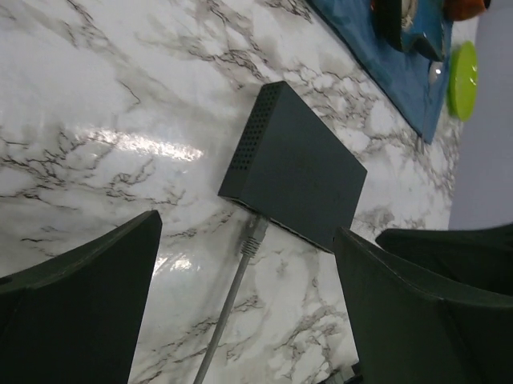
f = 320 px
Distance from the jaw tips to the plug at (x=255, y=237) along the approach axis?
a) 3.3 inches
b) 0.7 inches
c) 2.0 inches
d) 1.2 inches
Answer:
c
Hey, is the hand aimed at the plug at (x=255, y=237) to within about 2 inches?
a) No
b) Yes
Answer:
a
